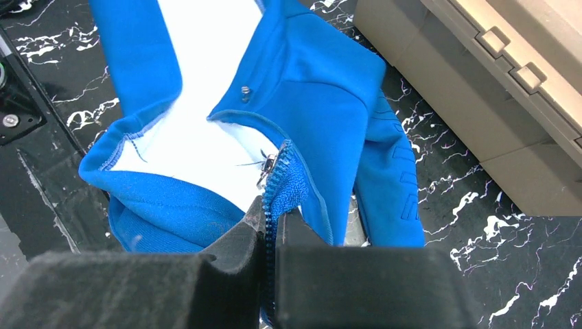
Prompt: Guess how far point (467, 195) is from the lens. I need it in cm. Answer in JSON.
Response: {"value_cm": 44.5}

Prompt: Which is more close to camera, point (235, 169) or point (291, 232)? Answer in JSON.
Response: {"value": "point (291, 232)"}

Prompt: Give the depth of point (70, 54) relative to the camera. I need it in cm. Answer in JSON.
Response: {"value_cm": 44.7}

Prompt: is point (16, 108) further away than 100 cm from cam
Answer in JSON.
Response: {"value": false}

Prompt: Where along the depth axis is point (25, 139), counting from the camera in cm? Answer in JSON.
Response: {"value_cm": 41.6}

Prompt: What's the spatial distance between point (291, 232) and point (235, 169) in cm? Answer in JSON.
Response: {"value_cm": 29.6}

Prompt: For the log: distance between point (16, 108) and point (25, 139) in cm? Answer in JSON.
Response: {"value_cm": 4.6}

